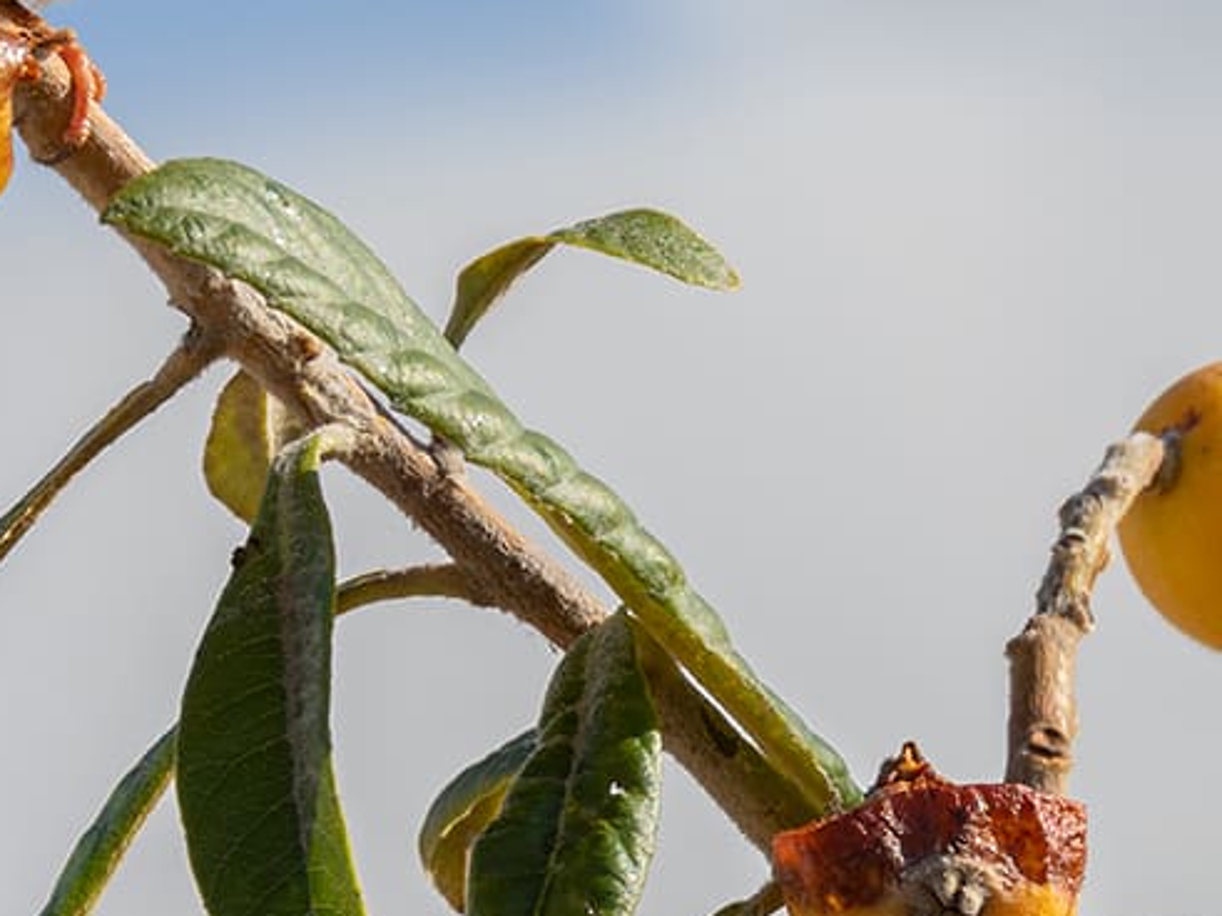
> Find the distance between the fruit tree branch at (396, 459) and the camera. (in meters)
0.525
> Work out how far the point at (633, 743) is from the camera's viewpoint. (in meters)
0.496
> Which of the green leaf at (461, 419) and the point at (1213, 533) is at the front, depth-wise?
green leaf at (461, 419)
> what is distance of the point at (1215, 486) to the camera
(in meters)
0.561
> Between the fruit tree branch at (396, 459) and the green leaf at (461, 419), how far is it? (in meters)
0.048
